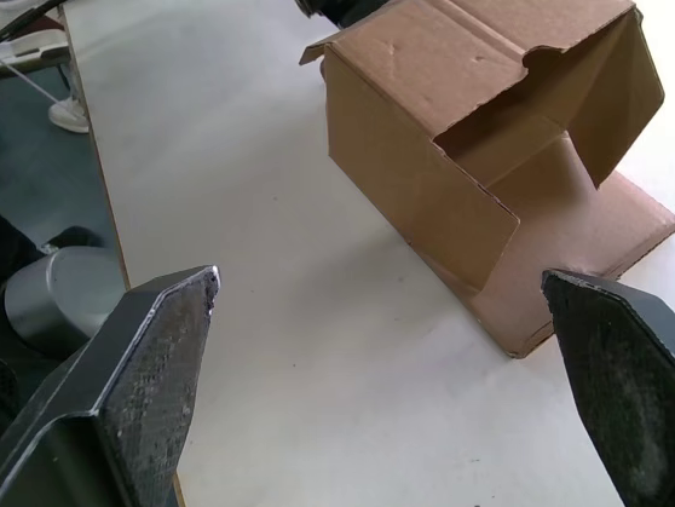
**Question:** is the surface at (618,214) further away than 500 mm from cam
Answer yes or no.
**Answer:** No

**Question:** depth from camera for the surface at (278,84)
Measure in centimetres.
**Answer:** Roughly 27.4 cm

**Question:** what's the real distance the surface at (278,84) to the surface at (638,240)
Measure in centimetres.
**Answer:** Roughly 20.3 cm

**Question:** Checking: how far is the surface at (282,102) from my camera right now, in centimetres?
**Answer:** Roughly 26.7 cm

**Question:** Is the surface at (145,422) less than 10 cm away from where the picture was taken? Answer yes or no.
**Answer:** Yes

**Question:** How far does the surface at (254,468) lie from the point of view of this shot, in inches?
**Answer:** Roughly 7.3 in

